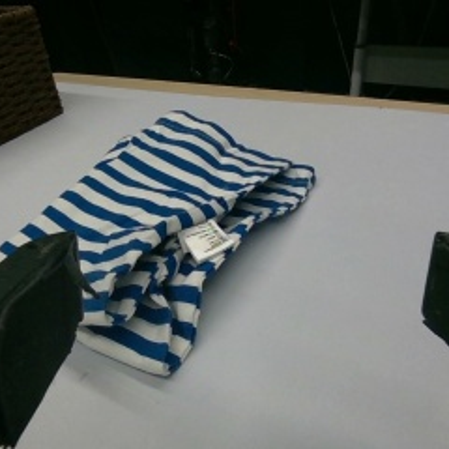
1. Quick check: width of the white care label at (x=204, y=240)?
The span of the white care label at (x=204, y=240) from edge to edge is 24 mm.
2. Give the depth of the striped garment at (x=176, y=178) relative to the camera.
The depth at the striped garment at (x=176, y=178) is 301 mm.
